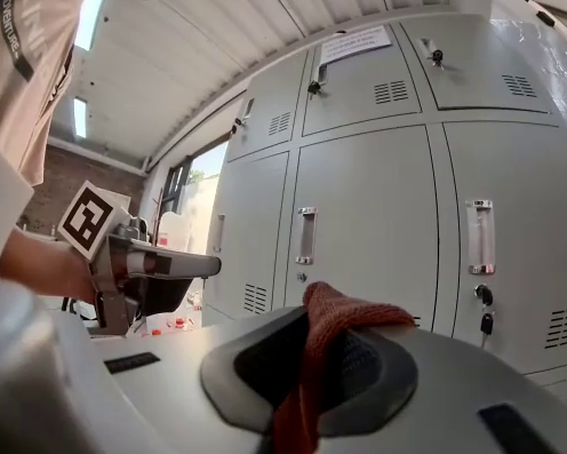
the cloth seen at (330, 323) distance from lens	0.080 m.
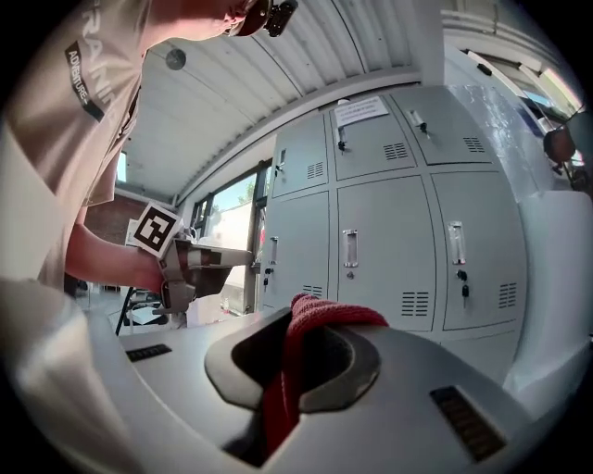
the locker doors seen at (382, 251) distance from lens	0.344 m.
